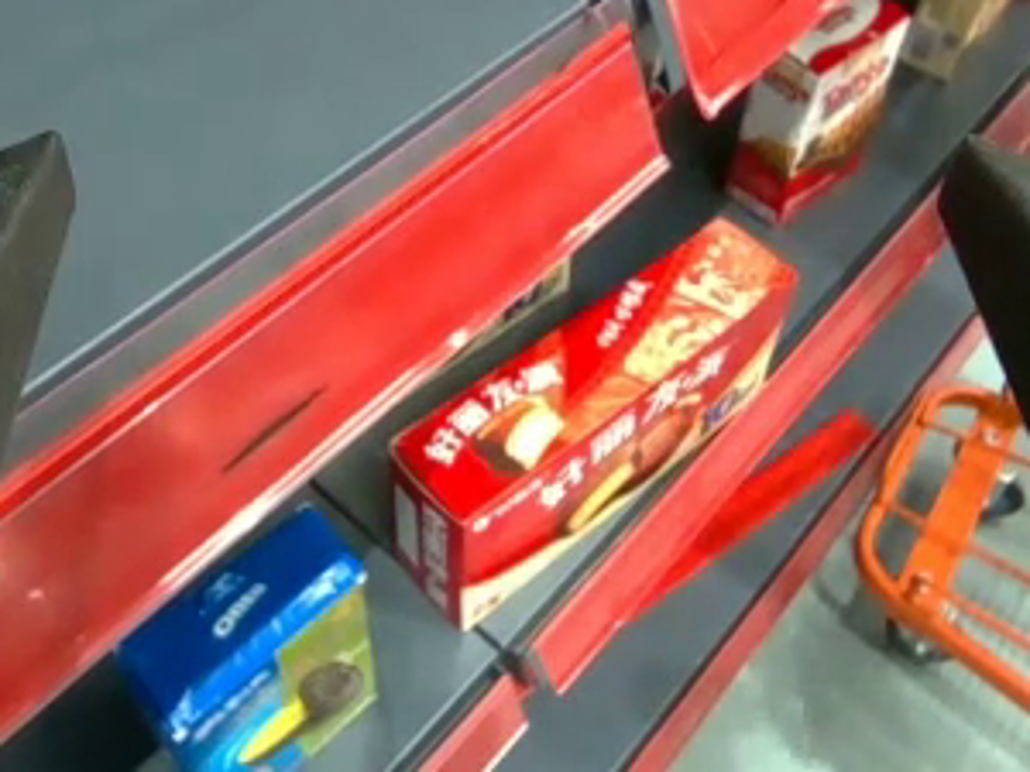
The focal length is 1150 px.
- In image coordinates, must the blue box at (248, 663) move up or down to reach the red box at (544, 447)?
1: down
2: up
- 2
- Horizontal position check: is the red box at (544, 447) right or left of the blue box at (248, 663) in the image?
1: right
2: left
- 1
